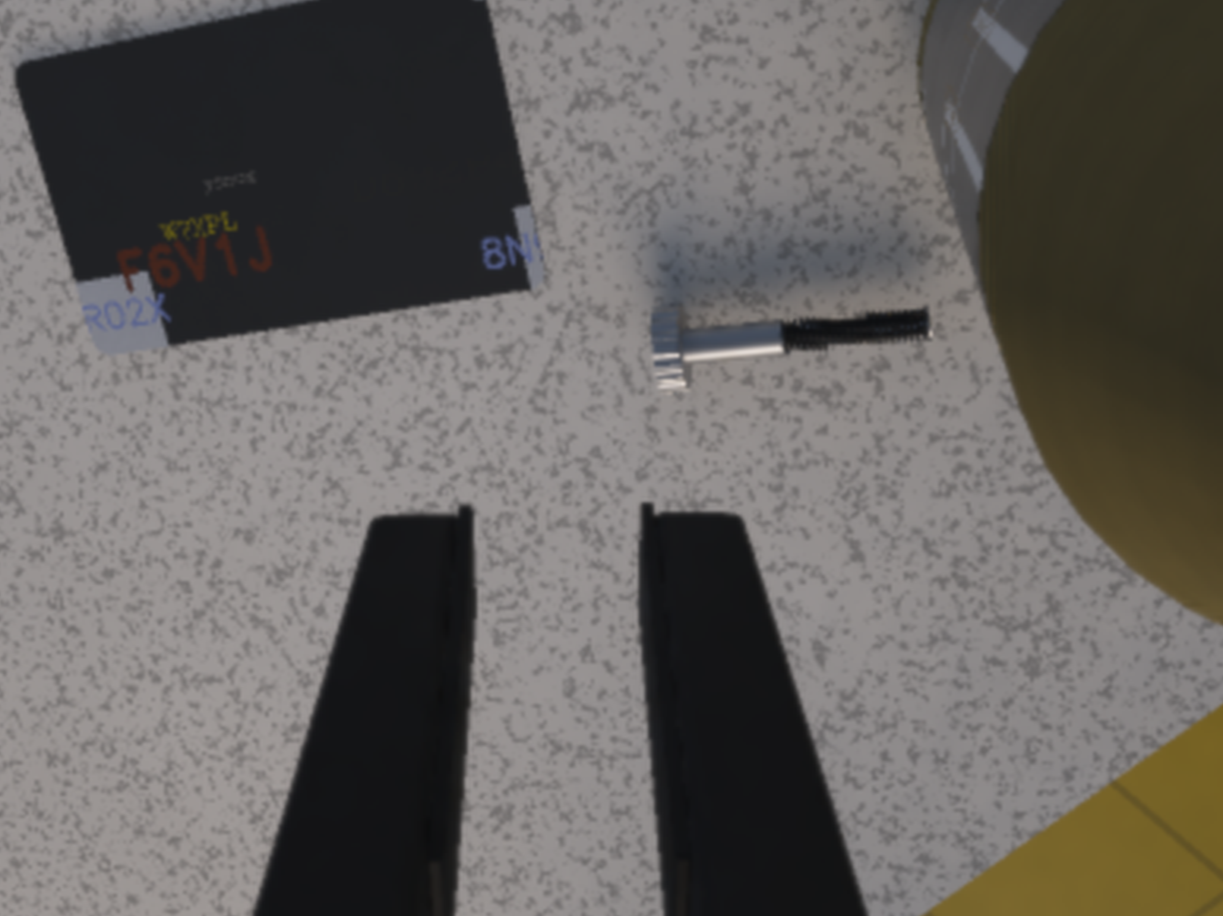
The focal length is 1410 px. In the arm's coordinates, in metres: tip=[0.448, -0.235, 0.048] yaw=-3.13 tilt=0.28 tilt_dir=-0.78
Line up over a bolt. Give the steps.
Bolt: pixel (763, 339)
Where the gripper would land: (698, 232)
Offset right in the image ≈ 0.012 m
Offset up in the image ≈ -0.015 m
Image right, in the arm's axes = (cos(yaw), sin(yaw)) = (cos(-3.13), sin(-3.13)) = (-1.000, -0.012)
Image up, in the arm's axes = (-sin(yaw), cos(yaw)) = (0.012, -1.000)
Move = offset right × image right + offset up × image up = 0.012 × (-1.000, -0.012) + (-0.015) × (0.012, -1.000) = (-0.012, 0.015) m
Target = tip + move = (0.448, -0.235) + (-0.012, 0.015) = (0.436, -0.220) m
Distance to move = √((-0.012)² + 0.015²) = 0.019 m
Lined up already (within 0.02 m)? 0.019 < 0.02, so yes
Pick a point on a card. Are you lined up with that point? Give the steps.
Card: pixel (285, 165)
Where the gripper would land: (698, 232)
Offset right in the image ≈ -0.070 m
Offset up in the image ≈ 0.009 m
Image right, in the arm's axes = (cos(yaw), sin(yaw)) = (cos(-3.13), sin(-3.13)) = (-1.000, -0.012)
Image up, in the arm's axes = (-sin(yaw), cos(yaw)) = (0.012, -1.000)
Move = offset right × image right + offset up × image up = -0.070 × (-1.000, -0.012) + 0.009 × (0.012, -1.000) = (0.070, -0.008) m
Target = tip + move = (0.448, -0.235) + (0.070, -0.008) = (0.518, -0.243) m
Distance to move = √(0.070² + (-0.008)²) = 0.070 m
Lined up (within 0.02 m)? 0.070 ≥ 0.02, so no
